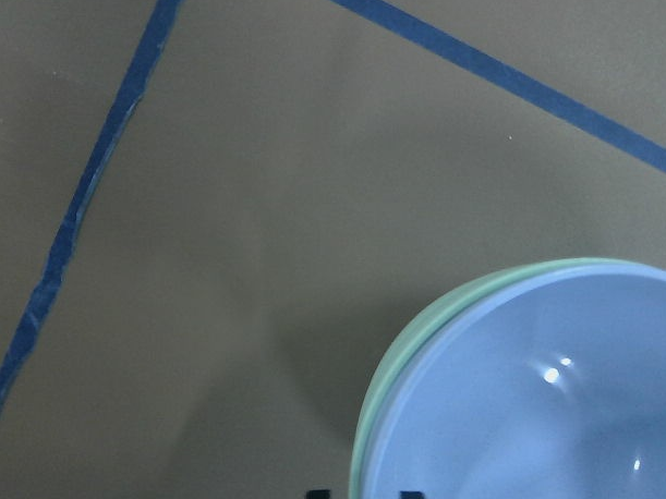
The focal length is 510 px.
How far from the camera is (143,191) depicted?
0.214 m

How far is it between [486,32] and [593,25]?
1.90 inches

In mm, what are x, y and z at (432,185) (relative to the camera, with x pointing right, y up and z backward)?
(44, 28, -223)

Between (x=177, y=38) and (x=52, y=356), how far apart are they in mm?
145

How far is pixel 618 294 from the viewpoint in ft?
0.636

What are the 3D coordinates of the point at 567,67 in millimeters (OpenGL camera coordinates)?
(103, 80, -222)

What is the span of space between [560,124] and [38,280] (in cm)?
23.6

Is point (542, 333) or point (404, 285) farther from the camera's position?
point (404, 285)

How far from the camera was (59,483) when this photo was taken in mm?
223

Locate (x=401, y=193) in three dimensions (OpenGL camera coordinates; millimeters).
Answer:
(30, 25, -222)

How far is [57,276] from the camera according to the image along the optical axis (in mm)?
214

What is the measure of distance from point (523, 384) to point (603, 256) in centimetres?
7.2

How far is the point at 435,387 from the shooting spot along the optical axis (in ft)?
0.674

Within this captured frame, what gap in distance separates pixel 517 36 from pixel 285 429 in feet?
0.661

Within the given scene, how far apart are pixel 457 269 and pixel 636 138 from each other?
0.100m

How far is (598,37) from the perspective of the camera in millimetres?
221

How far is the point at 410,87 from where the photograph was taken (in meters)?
0.218

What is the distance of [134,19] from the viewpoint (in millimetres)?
206

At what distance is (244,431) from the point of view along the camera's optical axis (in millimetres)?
228
